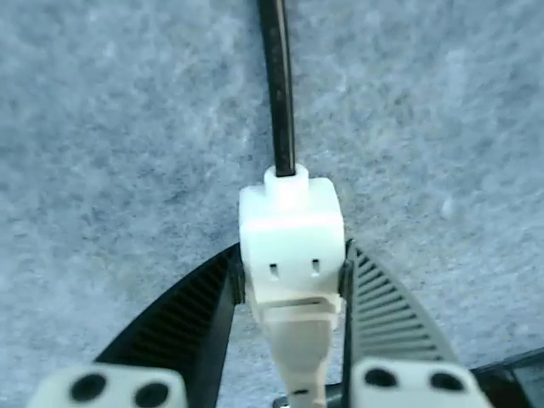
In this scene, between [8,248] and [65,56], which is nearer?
[65,56]

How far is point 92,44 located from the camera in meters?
0.08

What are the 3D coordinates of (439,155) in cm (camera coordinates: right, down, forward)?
(4.8, -1.4, 10.9)

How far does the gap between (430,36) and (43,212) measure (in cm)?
11.0

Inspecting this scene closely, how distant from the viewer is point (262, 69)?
8.7 cm

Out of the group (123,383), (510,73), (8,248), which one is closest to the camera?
(123,383)

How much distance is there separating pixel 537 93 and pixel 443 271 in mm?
74

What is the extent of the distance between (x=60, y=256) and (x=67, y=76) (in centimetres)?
6.3

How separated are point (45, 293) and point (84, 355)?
0.05 metres

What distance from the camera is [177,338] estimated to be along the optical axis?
8.8 centimetres

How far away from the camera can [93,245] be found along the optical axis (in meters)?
0.12

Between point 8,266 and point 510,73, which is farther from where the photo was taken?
point 8,266

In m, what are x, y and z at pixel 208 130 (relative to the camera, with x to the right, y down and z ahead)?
(-0.016, -0.018, 0.096)

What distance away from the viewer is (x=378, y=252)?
13.7cm

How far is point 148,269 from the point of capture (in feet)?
0.43

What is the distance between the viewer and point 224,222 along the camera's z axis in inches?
4.69

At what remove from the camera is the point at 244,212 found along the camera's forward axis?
0.10 metres
